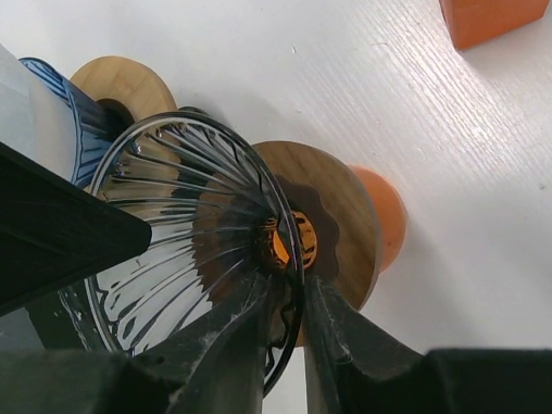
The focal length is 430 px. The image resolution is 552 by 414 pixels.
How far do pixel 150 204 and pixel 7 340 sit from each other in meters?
0.466

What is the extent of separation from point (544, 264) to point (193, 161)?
0.775 feet

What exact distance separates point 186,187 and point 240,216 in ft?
0.098

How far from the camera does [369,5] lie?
1.048 feet

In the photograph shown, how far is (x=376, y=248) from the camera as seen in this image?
0.606 feet

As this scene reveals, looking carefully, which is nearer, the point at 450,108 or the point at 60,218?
the point at 60,218

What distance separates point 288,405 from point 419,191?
0.710 ft

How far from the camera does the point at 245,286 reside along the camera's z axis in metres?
0.121

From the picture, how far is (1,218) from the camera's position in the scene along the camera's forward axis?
14.2 cm

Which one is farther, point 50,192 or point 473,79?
point 473,79

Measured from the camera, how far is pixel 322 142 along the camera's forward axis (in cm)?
34.2

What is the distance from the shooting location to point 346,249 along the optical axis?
18.8 cm

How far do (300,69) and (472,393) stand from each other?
0.341 metres

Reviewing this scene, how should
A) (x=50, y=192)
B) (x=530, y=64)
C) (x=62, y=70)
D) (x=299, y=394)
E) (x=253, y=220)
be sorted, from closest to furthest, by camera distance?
(x=50, y=192) < (x=253, y=220) < (x=530, y=64) < (x=299, y=394) < (x=62, y=70)

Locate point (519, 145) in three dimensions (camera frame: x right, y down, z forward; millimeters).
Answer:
(162, -41, 277)

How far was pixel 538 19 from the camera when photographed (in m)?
0.269

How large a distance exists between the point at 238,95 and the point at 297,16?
80mm

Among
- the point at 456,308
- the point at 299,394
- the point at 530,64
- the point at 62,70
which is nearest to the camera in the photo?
the point at 530,64

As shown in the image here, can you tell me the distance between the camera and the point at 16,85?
0.749 ft

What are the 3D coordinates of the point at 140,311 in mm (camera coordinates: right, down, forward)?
(-61, 47, 194)

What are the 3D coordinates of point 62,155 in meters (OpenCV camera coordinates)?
(-0.119, -0.028, 0.244)

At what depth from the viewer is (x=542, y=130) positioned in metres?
0.271

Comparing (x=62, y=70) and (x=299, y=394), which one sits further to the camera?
(x=62, y=70)
